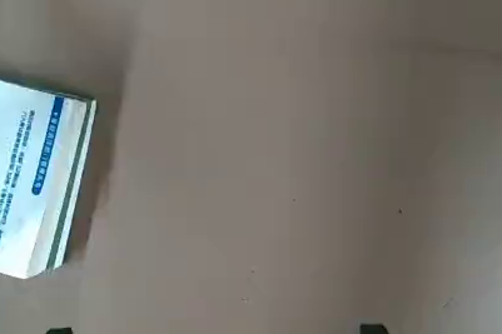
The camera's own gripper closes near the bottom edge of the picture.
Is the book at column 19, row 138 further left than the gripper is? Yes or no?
Yes
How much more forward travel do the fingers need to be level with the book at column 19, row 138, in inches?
11.2
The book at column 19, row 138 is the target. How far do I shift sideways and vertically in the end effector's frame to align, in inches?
left by 7.8, then up by 1.6
